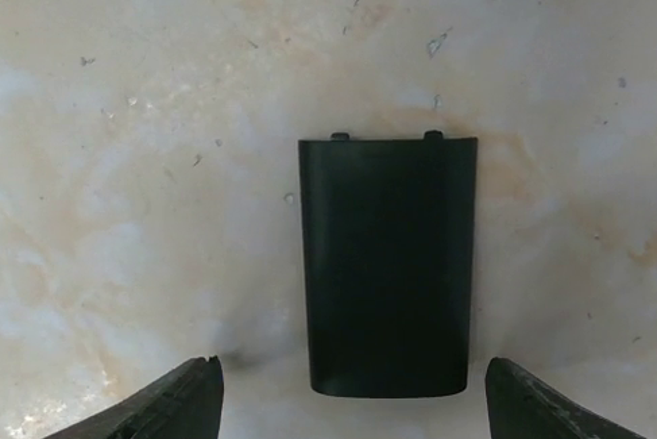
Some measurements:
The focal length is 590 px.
Input: Determine the physical width of the flat black battery cover.
1: 3.4 in
2: 1.6 in
Output: 2
Input: Estimate the physical length of the flat black battery cover from the picture.
1: 0.3 in
2: 0.6 in
3: 1.2 in
4: 2.5 in
Output: 4
Input: Need depth of the flat black battery cover from the camera.
1: 5.3 in
2: 10.4 in
3: 2.7 in
Output: 1
